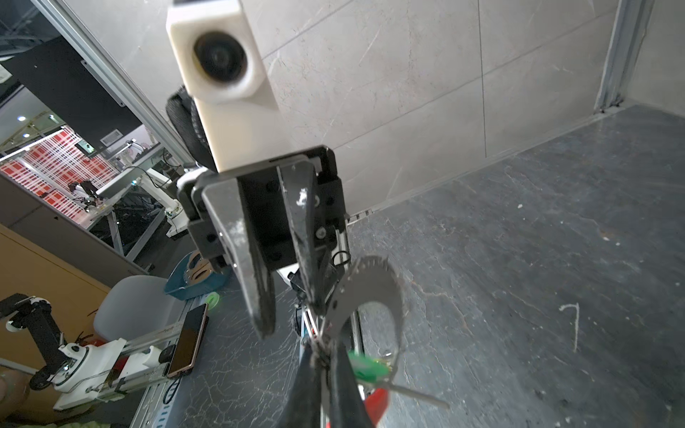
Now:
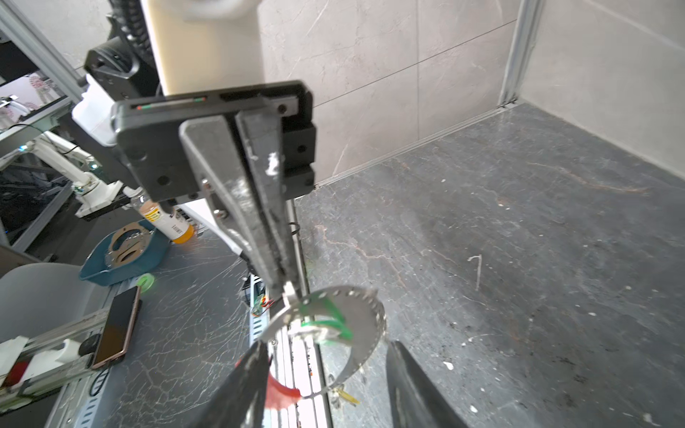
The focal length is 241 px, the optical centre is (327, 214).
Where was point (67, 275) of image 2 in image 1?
[155, 288]
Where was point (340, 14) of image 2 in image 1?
[392, 40]
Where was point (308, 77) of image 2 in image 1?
[360, 106]
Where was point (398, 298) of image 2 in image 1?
[463, 348]
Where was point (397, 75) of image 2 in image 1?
[457, 92]
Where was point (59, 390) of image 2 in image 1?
[143, 391]
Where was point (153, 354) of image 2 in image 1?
[214, 372]
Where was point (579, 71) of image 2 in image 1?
out of view
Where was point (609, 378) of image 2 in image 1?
out of view
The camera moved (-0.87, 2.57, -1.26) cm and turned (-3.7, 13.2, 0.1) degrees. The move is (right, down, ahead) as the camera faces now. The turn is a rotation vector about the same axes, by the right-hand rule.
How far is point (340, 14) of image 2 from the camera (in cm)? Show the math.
In image 1: (392, 40)
Lens distortion: small, but non-square pixels can throw off triangulation
Estimated depth ≈ 52.7 cm
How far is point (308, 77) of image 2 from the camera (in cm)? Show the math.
In image 1: (360, 106)
Lens distortion: small, but non-square pixels can throw off triangulation
Estimated depth ≈ 59.2 cm
